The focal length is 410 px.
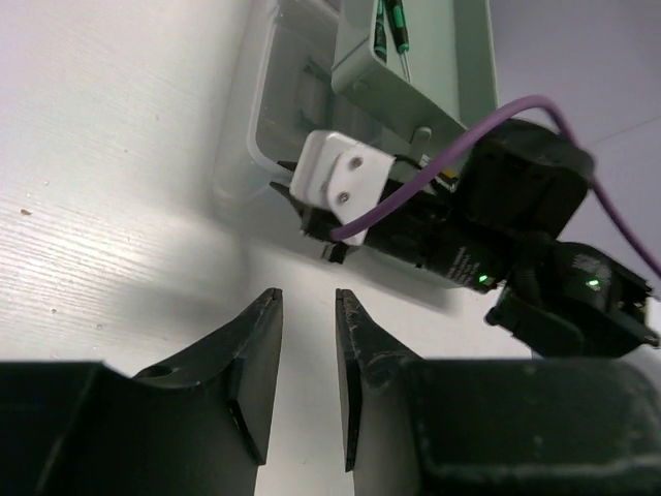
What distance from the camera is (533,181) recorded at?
0.219 m

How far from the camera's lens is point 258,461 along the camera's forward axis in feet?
0.341

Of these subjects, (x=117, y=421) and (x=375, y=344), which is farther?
(x=375, y=344)

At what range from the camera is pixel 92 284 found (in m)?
0.329

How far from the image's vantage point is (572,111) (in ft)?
2.679

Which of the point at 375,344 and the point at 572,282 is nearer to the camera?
the point at 375,344

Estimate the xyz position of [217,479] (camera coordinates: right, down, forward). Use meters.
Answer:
(-0.019, 0.042, 0.073)

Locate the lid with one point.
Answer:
[260, 134]

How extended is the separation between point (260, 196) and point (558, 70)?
650mm

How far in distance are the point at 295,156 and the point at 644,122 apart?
770 mm

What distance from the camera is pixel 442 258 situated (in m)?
0.280

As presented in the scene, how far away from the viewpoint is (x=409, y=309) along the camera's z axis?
584 mm

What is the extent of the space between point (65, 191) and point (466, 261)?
1.055 feet

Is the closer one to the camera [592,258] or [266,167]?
[592,258]

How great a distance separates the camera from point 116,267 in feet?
1.128

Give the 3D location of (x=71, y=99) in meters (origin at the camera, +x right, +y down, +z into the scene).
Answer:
(-0.222, -0.135, 0.355)

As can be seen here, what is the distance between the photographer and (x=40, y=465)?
0.030 m

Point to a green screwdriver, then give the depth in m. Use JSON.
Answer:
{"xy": [400, 28], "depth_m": 0.358}

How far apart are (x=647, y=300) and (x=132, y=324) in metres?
0.378
